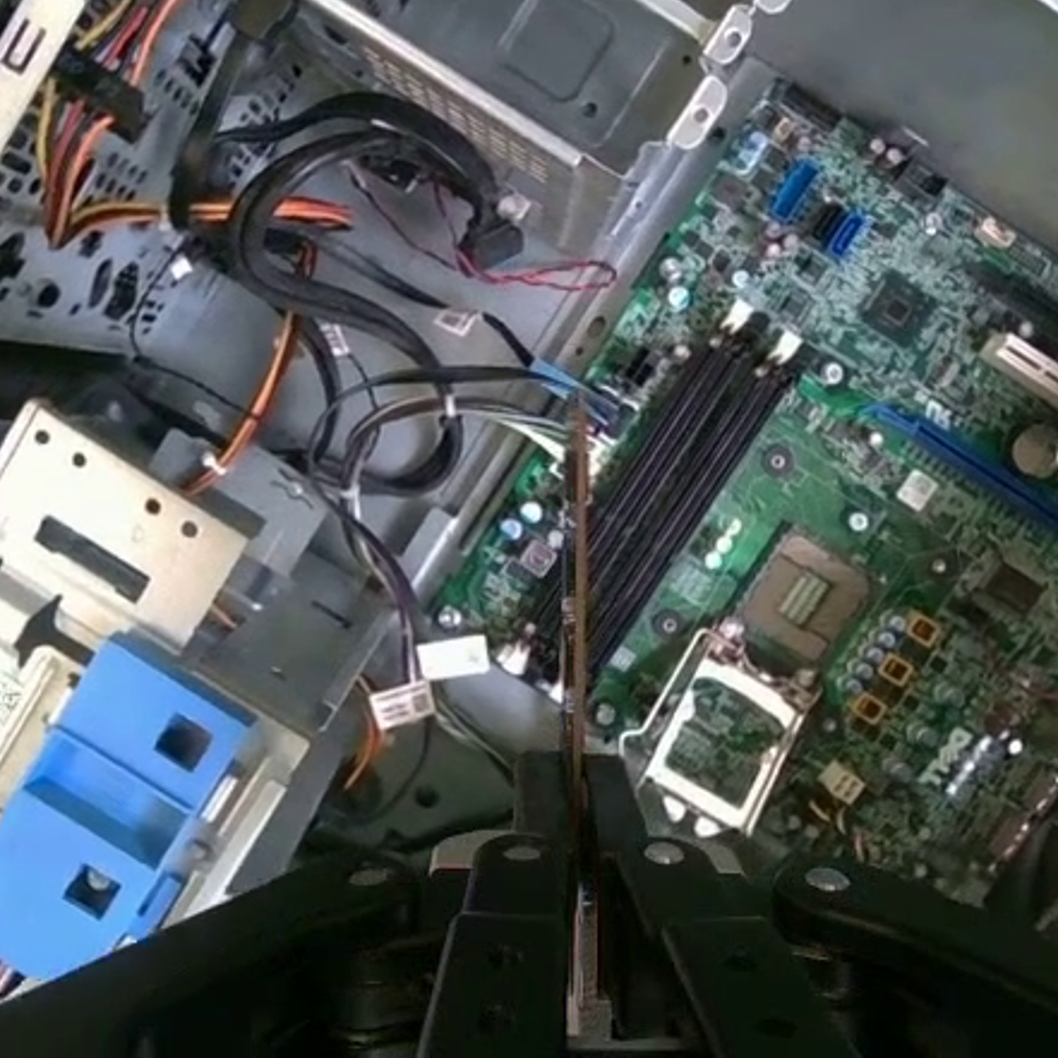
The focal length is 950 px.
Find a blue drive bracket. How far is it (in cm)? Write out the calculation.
Pixel: (82, 864)
Edge pixels: (27, 777), (188, 873)
Span in pixels = √((188 − 27)² + (873 − 777)²) = 187 px
Actual span ≈ 4.4 cm
Distance = focal length × actual span / span in pixels = 950 × 4.4 / 187 = 22.4 cm
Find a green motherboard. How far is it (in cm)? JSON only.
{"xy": [924, 543], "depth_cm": 36.2}
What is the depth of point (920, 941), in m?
0.10
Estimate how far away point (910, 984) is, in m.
0.10
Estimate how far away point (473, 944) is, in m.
0.09
